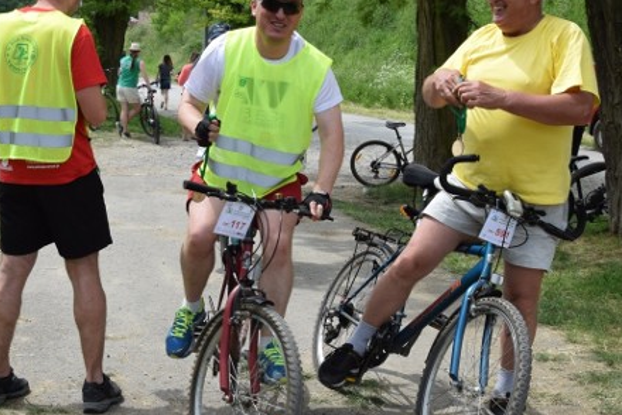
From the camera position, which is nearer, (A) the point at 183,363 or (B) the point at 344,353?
(B) the point at 344,353

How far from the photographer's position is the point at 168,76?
27.7m

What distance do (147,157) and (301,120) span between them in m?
12.0

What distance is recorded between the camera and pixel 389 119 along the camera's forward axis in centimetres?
2764

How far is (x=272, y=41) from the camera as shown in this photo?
4.22 meters

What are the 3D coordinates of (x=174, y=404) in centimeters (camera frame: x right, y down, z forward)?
(-63, 91, 473)

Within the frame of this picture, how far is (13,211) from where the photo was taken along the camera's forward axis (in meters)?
4.41

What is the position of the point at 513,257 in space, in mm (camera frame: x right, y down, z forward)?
(836, 206, 4242)

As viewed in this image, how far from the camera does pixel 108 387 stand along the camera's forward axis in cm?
464

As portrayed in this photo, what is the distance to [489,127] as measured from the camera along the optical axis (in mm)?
4173

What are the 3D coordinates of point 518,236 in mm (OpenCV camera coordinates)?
(822, 114, 4082)

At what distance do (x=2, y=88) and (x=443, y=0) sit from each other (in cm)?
777

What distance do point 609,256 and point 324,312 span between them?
3975 millimetres

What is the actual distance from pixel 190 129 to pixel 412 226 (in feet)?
18.9

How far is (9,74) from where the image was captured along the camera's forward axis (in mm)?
4284

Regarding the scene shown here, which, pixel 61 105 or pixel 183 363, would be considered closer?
pixel 61 105

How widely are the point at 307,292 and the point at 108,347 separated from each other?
6.30 ft

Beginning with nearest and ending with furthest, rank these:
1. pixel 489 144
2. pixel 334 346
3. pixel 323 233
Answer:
1. pixel 489 144
2. pixel 334 346
3. pixel 323 233

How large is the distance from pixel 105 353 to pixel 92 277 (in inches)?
41.9

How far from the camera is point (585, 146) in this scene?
21633 millimetres

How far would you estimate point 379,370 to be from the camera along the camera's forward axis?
5332 millimetres

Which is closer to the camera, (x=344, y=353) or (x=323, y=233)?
(x=344, y=353)

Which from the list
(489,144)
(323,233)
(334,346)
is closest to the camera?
(489,144)
